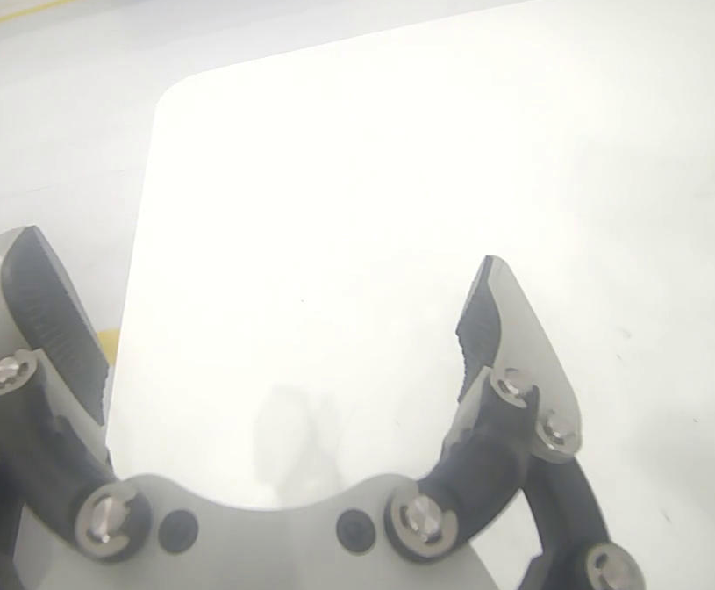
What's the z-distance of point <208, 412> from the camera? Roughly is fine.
10 inches
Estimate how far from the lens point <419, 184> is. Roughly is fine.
13 inches
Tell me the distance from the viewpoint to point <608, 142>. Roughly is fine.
13 inches
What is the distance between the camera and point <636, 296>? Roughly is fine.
11 inches
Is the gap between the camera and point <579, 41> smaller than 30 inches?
yes
